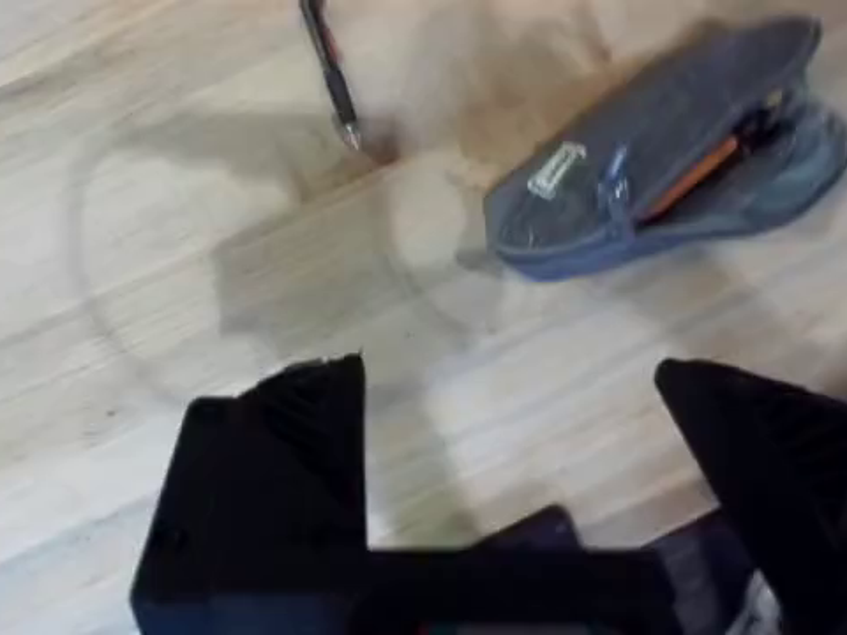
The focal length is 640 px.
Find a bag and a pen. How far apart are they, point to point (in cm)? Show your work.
Bag: at (673, 161), depth ≈ 38.1 cm
Pen: at (332, 80), depth ≈ 41.1 cm
Offset across the image ≈ 21.2 cm
Depth offset = 41.1 - 38.1 = 3.0 cm
Distance = √(offset across the image² + depth offset²) = √(21.2² + 3.0²) = 21.4 cm
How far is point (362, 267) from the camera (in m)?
0.444
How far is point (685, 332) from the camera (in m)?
0.493
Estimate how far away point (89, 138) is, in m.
0.402
